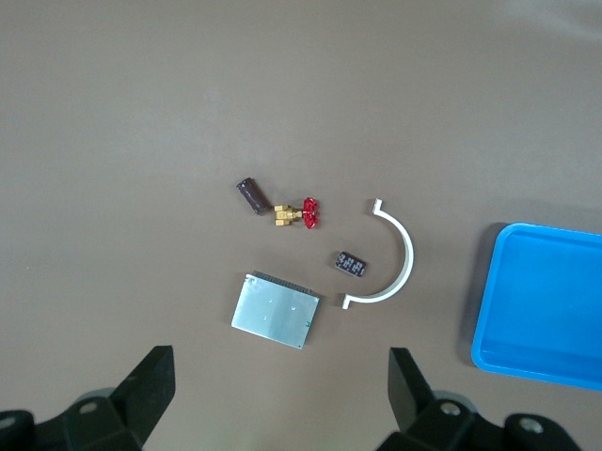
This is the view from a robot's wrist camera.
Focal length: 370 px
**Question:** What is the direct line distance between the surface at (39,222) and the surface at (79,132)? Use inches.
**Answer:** 7.2in

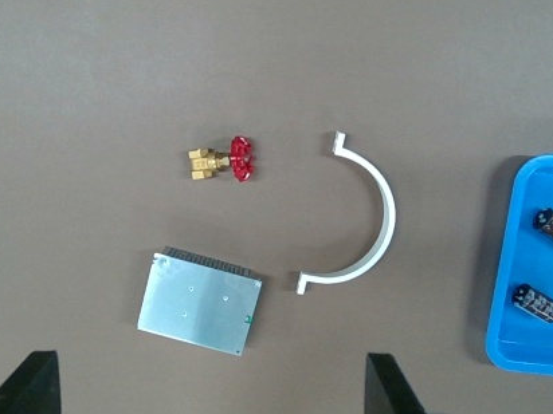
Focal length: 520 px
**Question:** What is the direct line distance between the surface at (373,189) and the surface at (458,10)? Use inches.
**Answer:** 8.9in

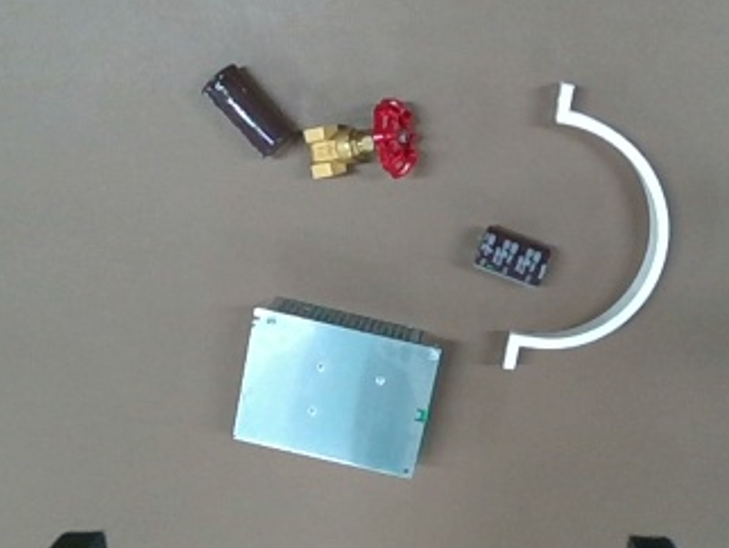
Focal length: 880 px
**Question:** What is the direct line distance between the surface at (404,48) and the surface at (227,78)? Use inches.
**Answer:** 4.7in

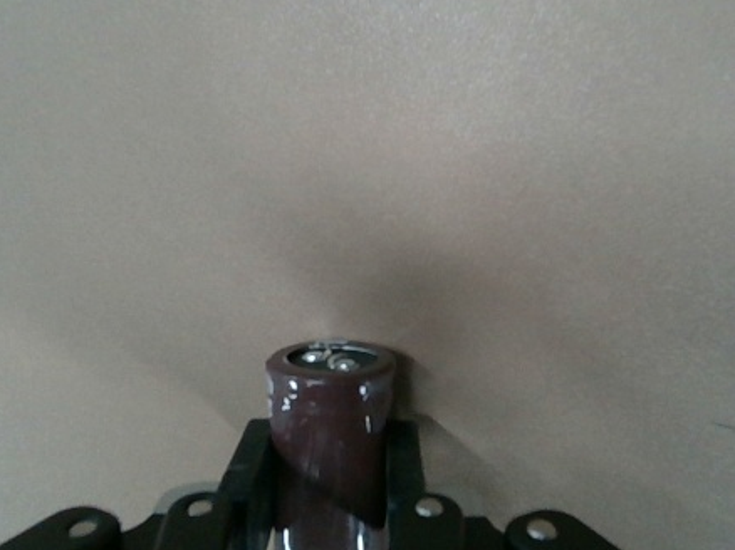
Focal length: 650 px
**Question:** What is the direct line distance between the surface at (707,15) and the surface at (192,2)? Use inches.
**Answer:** 4.7in

